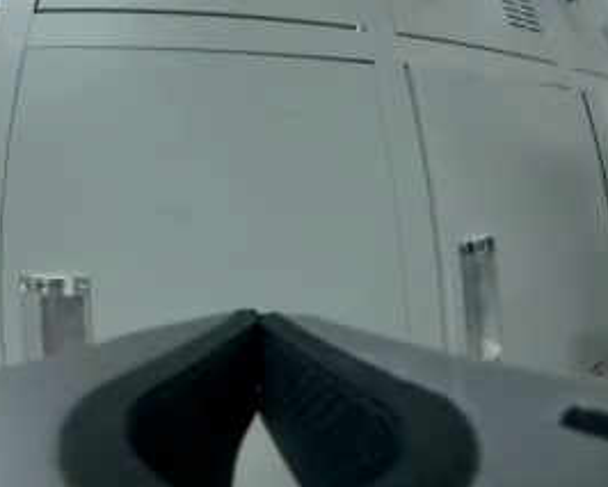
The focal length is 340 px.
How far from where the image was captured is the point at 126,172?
185 mm

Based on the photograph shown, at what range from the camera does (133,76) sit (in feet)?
0.600

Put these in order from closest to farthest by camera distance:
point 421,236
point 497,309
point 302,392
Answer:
1. point 302,392
2. point 421,236
3. point 497,309

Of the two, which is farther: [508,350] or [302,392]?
[508,350]

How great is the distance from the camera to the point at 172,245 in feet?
0.640

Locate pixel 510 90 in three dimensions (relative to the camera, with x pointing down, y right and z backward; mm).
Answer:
(-141, 213, -300)

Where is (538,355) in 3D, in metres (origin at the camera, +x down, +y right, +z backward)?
(0.113, 0.215, -0.303)

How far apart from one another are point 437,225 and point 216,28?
220 mm

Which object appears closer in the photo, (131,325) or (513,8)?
(131,325)

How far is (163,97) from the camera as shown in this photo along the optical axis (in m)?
0.190

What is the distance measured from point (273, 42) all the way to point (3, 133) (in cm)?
19.3

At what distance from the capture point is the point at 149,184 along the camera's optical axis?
0.190m

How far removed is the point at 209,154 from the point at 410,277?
16.3cm

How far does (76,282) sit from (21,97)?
12.1 cm

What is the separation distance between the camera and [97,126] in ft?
0.580

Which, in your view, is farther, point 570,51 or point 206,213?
point 570,51

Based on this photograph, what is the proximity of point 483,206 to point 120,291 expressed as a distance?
276 millimetres

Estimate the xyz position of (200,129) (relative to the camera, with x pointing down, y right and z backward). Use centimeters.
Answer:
(-6.9, -6.5, -19.9)

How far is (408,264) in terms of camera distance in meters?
0.250

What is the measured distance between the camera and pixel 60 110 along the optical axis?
0.168 meters

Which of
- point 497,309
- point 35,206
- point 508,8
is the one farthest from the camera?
point 508,8

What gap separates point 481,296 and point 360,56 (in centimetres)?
21.5

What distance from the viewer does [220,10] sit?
0.201 metres
